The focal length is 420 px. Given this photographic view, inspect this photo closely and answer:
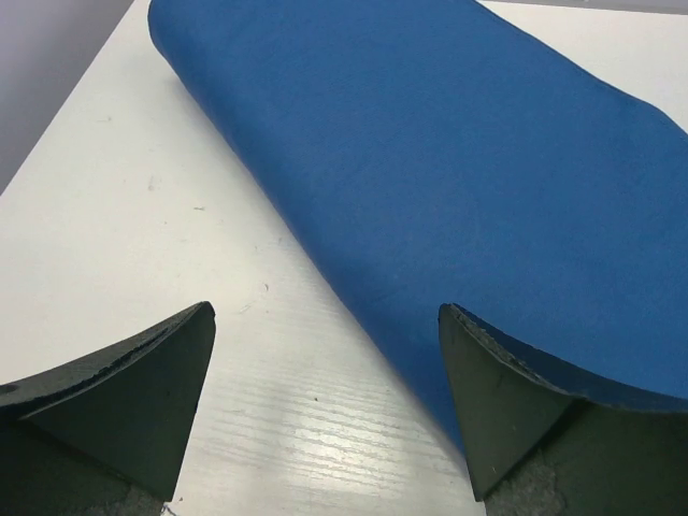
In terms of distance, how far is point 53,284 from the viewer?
0.25 metres

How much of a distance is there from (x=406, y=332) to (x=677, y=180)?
15.9 cm

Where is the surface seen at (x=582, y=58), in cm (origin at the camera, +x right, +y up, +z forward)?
(19.3, 16.4, 33.5)

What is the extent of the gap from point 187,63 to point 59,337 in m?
0.18

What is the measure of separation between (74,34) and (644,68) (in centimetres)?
47.0

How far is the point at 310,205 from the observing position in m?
0.22

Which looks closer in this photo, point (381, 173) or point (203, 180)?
point (381, 173)

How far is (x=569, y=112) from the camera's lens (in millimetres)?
230

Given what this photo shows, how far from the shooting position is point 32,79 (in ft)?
1.07

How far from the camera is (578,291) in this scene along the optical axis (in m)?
0.19

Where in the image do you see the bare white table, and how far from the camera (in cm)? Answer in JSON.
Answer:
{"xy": [129, 215], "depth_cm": 27.2}

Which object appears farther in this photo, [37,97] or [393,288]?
[37,97]

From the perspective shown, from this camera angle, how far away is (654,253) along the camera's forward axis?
0.19m

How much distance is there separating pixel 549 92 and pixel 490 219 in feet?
0.31

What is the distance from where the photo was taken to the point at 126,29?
14.78 inches

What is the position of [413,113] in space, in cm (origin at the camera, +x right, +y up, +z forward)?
(4.0, 8.3, 23.5)

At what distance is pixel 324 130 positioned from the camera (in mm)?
234

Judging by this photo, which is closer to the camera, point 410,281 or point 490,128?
point 410,281
